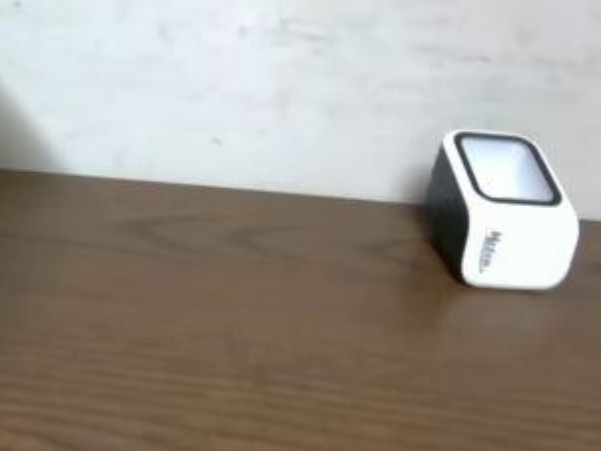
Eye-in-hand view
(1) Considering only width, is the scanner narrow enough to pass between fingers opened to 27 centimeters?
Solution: Yes.
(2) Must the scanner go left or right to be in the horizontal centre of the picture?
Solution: Left.
